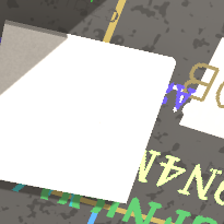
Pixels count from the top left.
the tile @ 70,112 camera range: 177 mm
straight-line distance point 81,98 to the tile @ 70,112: 6 mm
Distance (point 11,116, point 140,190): 54 mm
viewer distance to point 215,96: 185 mm
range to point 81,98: 176 mm
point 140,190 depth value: 198 mm
